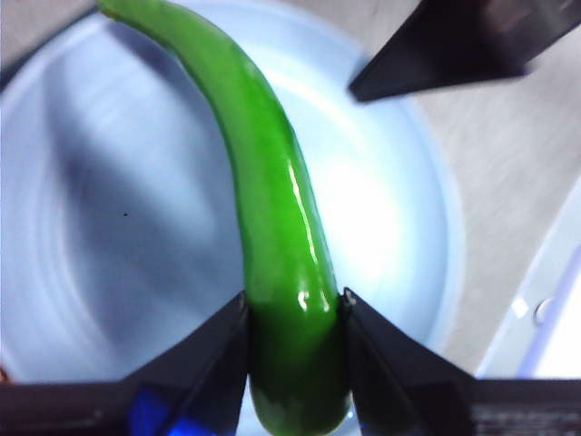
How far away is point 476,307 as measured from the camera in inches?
12.86

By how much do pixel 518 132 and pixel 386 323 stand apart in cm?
36.0

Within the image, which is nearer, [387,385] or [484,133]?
[387,385]

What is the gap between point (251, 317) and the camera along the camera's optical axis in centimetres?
12.0

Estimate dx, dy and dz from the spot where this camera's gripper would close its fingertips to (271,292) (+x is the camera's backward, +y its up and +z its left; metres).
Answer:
(0.006, 0.009, 0.008)

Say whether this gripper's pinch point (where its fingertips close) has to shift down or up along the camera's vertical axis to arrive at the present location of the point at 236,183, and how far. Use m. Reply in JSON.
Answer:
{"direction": "up", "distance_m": 0.041}

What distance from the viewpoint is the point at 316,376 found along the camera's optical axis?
0.113 metres

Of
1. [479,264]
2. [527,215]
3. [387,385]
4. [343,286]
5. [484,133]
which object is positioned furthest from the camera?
[484,133]

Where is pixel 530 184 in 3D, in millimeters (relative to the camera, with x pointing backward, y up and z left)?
(-373, 30, -210)

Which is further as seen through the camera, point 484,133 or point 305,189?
point 484,133

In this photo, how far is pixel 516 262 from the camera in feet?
1.131

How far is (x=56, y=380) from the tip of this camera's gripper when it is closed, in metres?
0.127

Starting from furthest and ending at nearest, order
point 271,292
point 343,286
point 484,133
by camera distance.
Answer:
point 484,133
point 343,286
point 271,292

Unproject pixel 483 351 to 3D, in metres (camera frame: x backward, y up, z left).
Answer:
(-0.316, -0.102, -0.142)

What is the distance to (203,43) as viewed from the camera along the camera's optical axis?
0.148 metres

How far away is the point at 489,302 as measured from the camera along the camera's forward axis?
0.330 metres

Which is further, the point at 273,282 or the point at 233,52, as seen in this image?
the point at 233,52

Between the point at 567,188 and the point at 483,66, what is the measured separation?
286 mm

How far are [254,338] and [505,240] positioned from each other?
29.9 cm

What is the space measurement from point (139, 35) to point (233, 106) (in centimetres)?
13.1

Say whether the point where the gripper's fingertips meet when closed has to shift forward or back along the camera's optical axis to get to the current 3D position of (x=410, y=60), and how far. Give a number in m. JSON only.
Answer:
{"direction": "forward", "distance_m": 0.042}

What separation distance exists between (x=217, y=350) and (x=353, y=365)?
0.135 ft

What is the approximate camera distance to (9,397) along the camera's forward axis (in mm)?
55

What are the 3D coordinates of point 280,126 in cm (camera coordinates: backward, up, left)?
(-13.5, 3.0, 0.6)

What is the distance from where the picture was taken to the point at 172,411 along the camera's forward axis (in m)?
0.070

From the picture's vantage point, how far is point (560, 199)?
0.372 metres

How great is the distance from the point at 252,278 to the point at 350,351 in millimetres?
35
